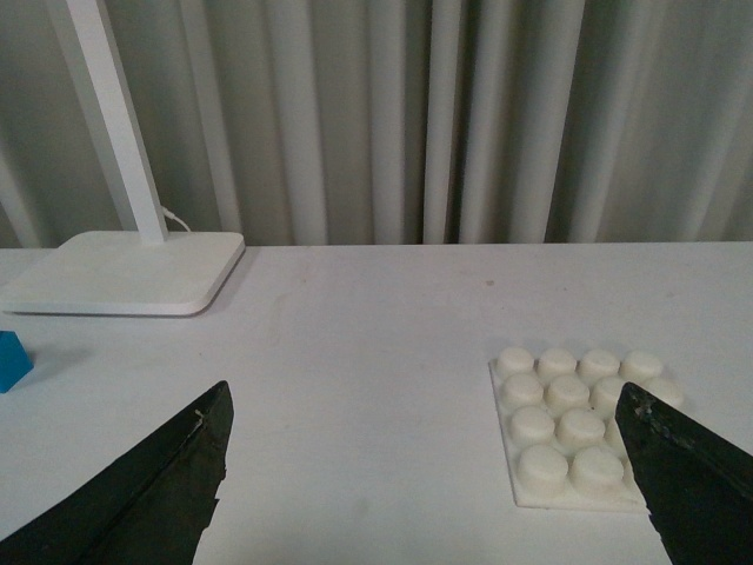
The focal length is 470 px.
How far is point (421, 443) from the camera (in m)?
0.31
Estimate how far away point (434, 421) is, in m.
0.33
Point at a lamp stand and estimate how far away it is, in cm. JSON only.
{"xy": [124, 271], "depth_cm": 48.3}
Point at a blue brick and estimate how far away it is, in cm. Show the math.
Pixel: (10, 359)
Endpoints: (16, 336), (16, 384)
Size in pixels = 384 - 336 = 48 px
Real size: about 3.8 cm
Distance from the camera = focal length * real size / size in pixels = 470 * 3.8 / 48 = 37.2 cm
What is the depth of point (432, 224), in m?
0.59
